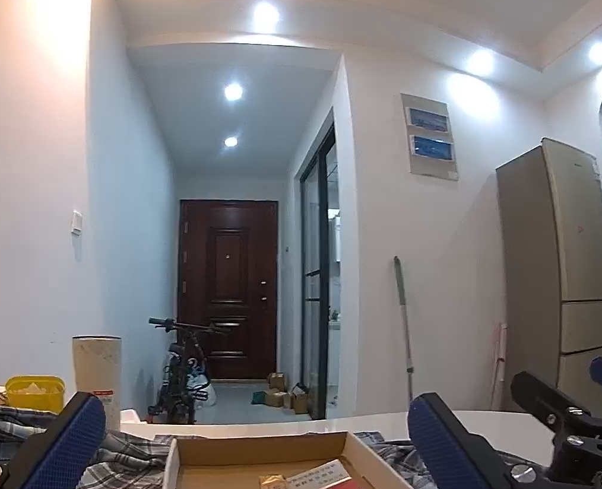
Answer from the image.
the red-and-white carton at <326, 488> depth value: 0.24m
nearest to cam (the shallow cardboard box at <222, 482>|the white cylinder at <98, 370>): The shallow cardboard box
the spot at pixel <547, 245> depth from viewpoint: 1.57m
